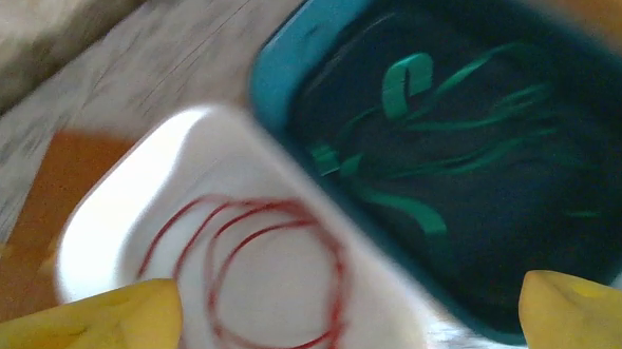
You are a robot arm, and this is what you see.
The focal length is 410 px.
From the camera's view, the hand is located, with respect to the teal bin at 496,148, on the left.
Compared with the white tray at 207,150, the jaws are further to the right in the image.
